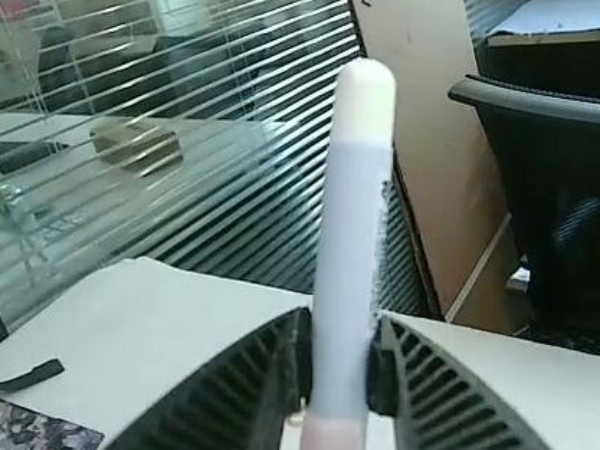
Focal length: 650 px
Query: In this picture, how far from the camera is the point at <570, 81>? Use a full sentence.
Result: The camera sees the point at <570, 81> at a depth of 1.52m.
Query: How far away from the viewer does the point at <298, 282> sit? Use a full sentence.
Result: The z-distance from the camera to the point at <298, 282> is 1.21m.
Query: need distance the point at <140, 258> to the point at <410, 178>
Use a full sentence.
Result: The direct distance between the point at <140, 258> and the point at <410, 178> works out to 0.63m.
